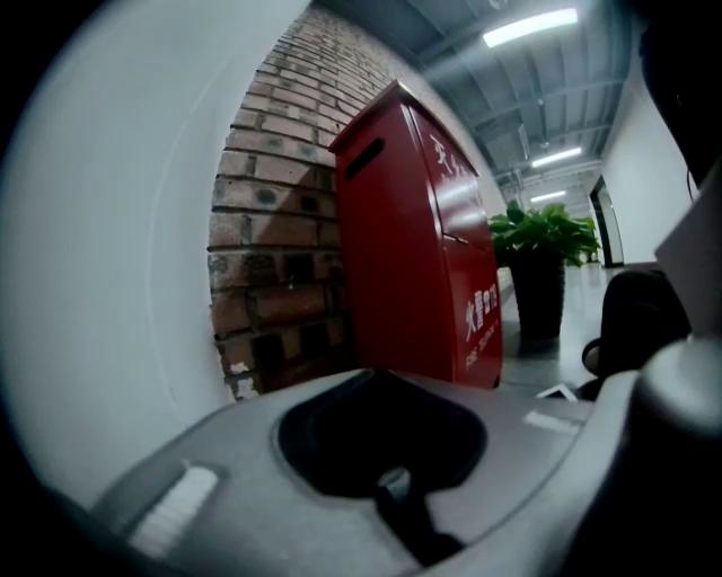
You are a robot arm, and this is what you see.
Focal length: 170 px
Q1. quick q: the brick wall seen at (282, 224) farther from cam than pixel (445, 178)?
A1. yes

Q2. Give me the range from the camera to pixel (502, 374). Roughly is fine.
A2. 399 millimetres

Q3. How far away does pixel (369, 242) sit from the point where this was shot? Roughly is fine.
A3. 249 millimetres

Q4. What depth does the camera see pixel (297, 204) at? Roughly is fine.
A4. 274 millimetres

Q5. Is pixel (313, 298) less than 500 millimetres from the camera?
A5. yes

